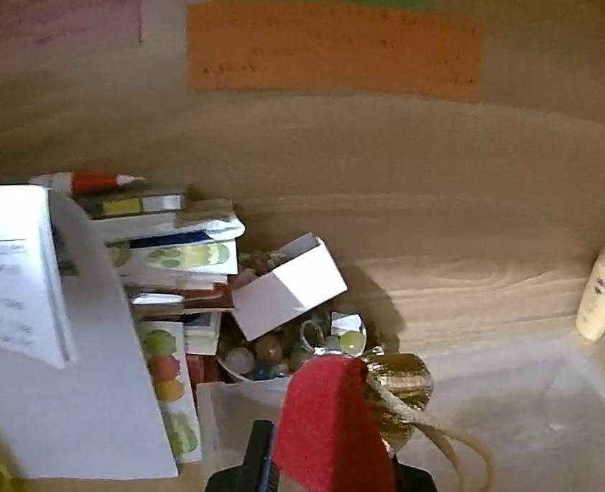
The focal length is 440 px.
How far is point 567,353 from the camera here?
36.6cm

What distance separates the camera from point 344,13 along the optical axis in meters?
0.268

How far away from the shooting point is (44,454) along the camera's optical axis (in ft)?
0.753

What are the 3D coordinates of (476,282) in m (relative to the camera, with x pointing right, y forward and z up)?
(0.159, 0.382, -0.030)

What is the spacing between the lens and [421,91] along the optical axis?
11.80 inches

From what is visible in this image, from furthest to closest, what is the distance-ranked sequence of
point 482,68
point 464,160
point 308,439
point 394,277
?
point 394,277
point 464,160
point 482,68
point 308,439

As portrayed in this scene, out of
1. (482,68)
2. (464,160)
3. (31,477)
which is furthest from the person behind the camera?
(464,160)

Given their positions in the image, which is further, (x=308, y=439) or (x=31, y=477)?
(x=31, y=477)

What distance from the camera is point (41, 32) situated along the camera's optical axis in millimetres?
234

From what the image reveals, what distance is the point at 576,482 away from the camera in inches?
9.36

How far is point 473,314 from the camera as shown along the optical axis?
39.6 centimetres

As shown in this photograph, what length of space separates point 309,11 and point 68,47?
0.159m

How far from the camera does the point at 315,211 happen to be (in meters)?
0.330

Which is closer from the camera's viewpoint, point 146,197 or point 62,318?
point 62,318

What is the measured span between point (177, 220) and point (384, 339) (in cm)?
22.8

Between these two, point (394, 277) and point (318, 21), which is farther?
point (394, 277)

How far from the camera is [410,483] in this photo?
8.4 centimetres

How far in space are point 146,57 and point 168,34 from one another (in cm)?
2.0

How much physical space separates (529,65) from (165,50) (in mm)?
265

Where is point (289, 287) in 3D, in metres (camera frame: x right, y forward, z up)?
(-0.008, 0.270, -0.025)

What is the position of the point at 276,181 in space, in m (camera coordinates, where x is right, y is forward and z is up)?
(-0.018, 0.315, 0.046)

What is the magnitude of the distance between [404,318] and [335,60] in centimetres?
22.8

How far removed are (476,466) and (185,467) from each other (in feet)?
0.655
